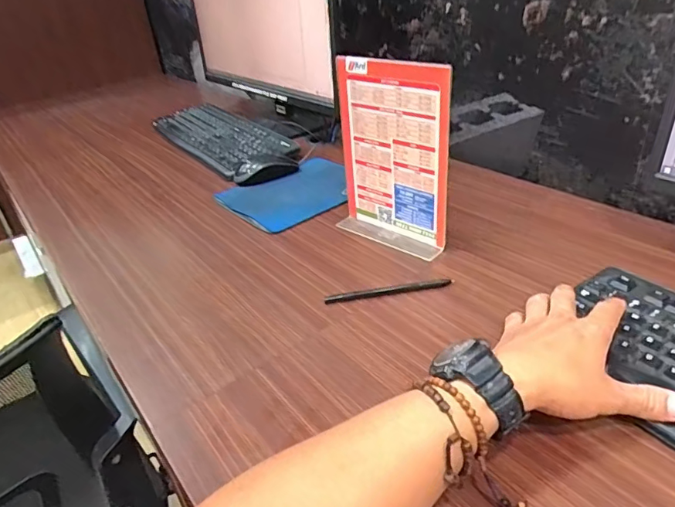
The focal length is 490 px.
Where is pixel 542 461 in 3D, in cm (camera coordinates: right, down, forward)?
(14.5, 14.7, 34.4)

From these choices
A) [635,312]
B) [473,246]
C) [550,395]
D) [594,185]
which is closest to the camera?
[550,395]

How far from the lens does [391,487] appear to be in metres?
0.273

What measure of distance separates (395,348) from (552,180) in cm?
43.3

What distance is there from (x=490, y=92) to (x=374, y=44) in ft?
0.896

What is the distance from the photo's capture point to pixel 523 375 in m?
0.313

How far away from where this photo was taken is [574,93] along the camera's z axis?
0.655 metres

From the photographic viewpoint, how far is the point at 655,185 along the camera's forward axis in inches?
24.39

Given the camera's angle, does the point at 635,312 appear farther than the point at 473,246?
No

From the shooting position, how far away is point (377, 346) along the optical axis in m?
0.455

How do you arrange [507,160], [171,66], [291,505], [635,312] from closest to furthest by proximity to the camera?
[291,505], [635,312], [507,160], [171,66]

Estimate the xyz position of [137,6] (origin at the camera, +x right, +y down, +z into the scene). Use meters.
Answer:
(-0.712, -0.881, 1.741)

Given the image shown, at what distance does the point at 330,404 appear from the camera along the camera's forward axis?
0.404 metres

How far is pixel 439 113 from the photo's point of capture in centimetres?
51.0

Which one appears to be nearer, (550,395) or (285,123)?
(550,395)

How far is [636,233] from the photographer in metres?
0.610

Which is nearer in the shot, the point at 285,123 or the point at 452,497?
the point at 452,497

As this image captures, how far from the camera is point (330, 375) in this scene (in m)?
0.430

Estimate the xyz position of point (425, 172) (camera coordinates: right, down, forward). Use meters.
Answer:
(0.100, -0.092, 0.554)

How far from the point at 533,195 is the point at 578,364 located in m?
0.391

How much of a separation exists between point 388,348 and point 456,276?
0.138 metres

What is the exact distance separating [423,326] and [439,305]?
3.6 centimetres

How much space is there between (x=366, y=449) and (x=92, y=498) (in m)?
0.551
